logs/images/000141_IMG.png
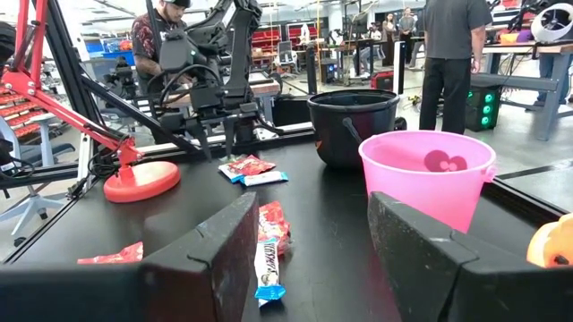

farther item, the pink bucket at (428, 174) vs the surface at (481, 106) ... The surface at (481, 106)
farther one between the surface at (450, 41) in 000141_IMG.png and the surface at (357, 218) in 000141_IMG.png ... The surface at (450, 41) in 000141_IMG.png
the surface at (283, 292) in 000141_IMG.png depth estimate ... 293 millimeters
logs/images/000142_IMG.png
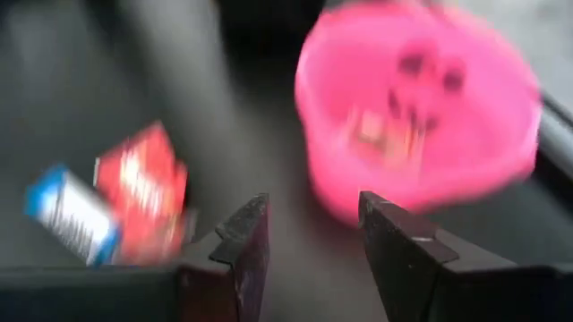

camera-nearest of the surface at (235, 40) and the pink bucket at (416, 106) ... The pink bucket at (416, 106)
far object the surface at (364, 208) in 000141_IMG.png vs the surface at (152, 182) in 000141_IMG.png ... The surface at (152, 182) in 000141_IMG.png
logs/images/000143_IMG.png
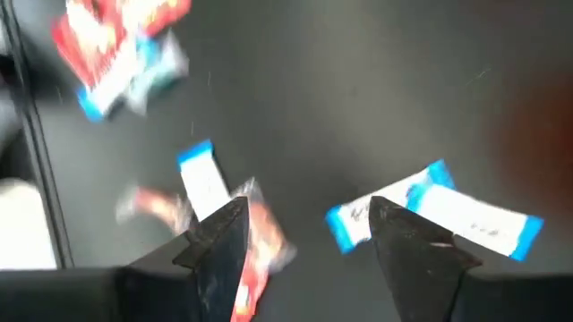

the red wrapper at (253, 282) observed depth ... 244 millimeters
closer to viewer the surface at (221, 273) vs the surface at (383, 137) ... The surface at (221, 273)
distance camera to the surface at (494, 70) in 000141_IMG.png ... 3479 millimeters
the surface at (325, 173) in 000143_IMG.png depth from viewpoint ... 244 millimeters
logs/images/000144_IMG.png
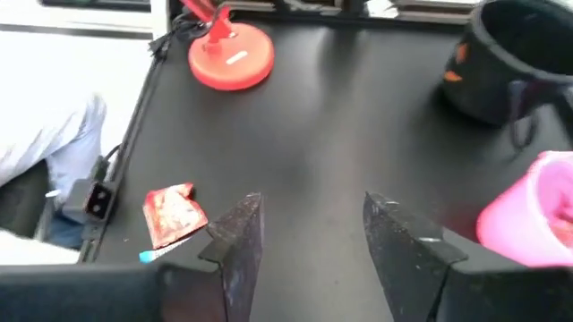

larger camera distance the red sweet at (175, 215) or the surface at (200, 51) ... The surface at (200, 51)
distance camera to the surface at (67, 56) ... 1573 millimeters
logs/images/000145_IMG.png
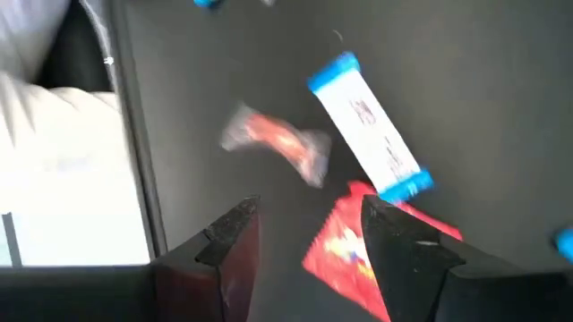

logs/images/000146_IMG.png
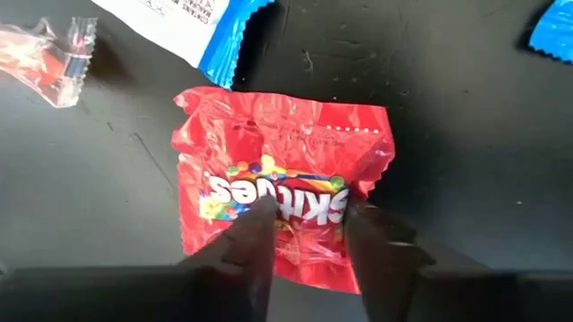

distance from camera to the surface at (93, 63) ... 96 millimeters
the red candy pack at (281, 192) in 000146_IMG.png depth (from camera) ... 91 millimeters
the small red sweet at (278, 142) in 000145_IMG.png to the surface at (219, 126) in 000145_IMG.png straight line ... 50 millimeters
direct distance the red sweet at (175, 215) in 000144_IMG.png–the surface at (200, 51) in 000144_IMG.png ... 289 millimeters
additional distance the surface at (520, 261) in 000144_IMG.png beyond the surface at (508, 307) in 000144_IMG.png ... 289 millimeters
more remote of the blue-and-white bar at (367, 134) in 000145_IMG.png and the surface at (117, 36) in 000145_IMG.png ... The surface at (117, 36) in 000145_IMG.png
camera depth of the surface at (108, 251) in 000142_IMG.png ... 235 millimeters
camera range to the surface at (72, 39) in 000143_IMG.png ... 293 millimeters
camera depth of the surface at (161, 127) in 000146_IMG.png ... 98 millimeters
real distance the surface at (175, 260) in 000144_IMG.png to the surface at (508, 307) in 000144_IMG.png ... 60 millimeters
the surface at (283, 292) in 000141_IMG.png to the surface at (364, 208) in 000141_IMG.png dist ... 205 millimeters
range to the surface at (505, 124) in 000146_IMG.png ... 79 millimeters
